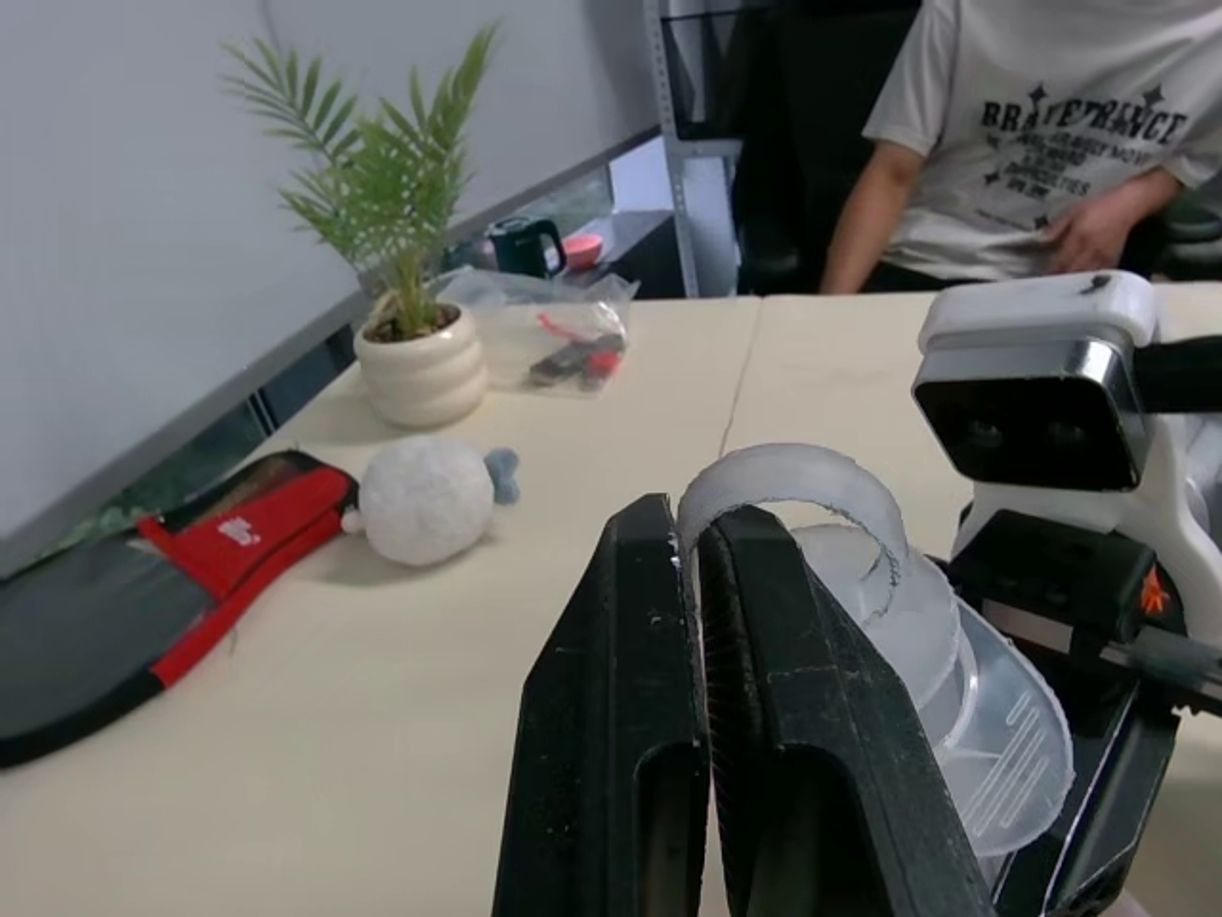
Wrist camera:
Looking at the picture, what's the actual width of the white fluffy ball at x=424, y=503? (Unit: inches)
I'd say 3.0 inches.
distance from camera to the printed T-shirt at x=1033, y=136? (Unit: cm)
Depth: 99.1 centimeters.
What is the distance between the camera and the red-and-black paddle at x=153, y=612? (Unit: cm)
Looks like 42.3 centimeters.
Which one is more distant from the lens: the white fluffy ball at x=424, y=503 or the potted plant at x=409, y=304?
Probably the potted plant.
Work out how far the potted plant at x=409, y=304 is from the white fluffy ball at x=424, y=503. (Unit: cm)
It comes to 21.3 centimeters.
